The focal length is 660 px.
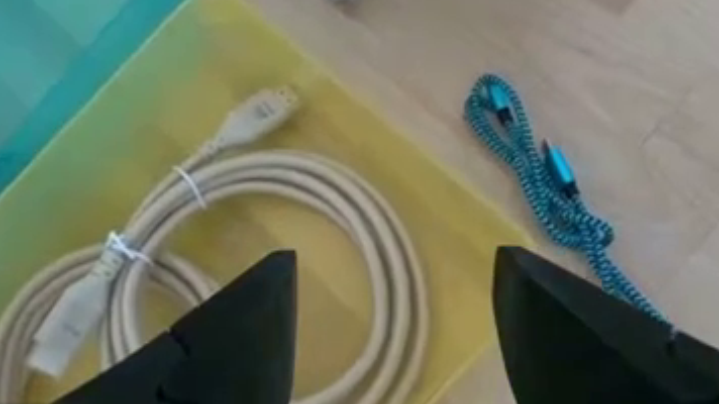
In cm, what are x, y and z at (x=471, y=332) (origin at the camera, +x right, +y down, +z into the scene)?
(4.8, 5.6, 29.2)

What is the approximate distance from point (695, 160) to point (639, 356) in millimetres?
255

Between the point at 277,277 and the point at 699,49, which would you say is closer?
the point at 277,277

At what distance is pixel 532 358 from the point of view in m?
0.092

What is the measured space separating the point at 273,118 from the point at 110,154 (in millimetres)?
80

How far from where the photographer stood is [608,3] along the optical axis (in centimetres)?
31.3

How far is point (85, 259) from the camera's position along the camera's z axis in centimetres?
30.5

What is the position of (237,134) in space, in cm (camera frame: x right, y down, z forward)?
(-5.8, -3.2, 30.5)

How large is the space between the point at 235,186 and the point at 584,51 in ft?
0.579

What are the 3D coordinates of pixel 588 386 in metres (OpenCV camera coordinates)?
(0.026, 0.021, 0.077)

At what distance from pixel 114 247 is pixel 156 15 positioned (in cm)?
11.1

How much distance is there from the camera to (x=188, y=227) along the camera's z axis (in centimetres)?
31.8

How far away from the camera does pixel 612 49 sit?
1.012ft

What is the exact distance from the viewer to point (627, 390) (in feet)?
0.226

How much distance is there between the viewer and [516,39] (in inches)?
12.47

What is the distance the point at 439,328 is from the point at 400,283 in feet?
0.085

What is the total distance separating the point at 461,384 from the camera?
288 mm

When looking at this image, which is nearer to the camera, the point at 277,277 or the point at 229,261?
the point at 277,277

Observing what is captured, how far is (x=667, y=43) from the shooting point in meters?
0.305

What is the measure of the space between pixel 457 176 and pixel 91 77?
0.177 m
